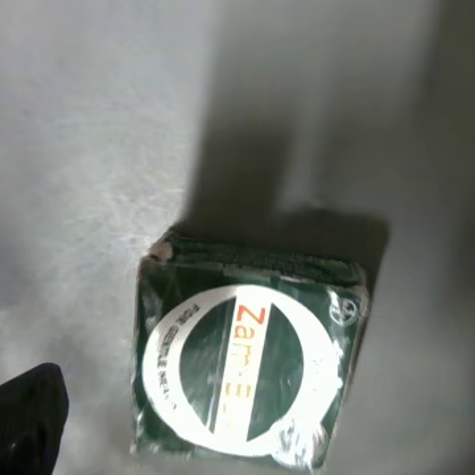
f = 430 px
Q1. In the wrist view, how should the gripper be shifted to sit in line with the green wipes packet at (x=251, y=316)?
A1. Slide 5 mm to the left and 3 mm up.

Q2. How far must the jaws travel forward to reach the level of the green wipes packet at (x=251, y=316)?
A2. Approximately 23 mm.

